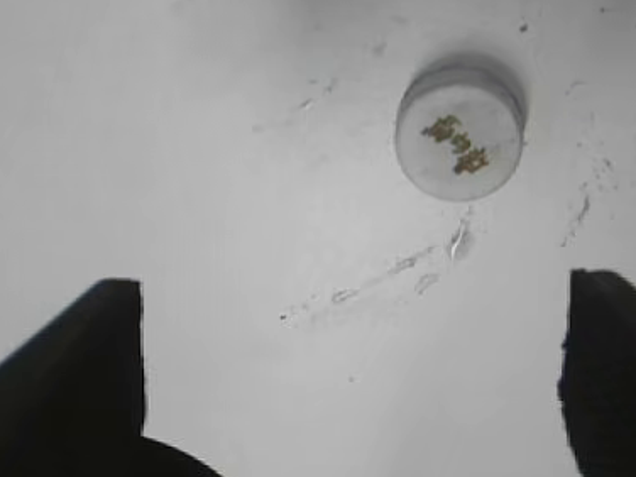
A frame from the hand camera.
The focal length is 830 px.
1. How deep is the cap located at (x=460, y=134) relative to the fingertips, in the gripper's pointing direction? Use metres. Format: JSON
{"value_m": 0.068}
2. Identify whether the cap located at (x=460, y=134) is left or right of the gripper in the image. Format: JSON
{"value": "right"}
